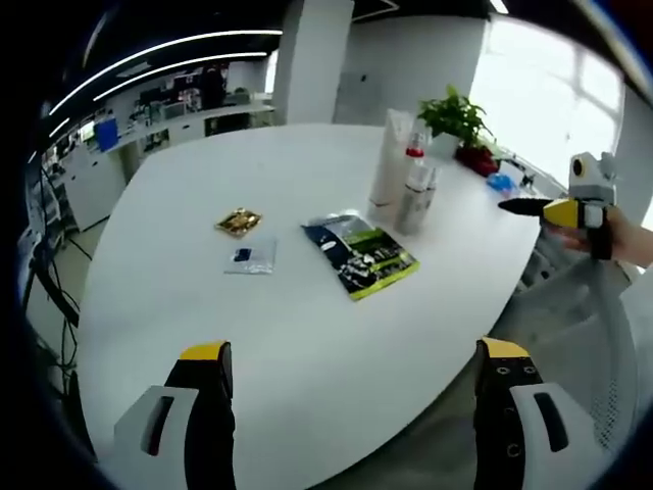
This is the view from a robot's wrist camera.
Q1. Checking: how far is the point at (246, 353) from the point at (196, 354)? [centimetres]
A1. 10.8 cm

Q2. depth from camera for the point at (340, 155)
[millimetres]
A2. 627 mm

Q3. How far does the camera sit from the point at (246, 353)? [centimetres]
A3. 17.2 cm

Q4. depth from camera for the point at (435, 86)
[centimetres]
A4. 183.4 cm

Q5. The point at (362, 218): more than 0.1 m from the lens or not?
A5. yes

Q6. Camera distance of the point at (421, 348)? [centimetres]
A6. 20.4 cm

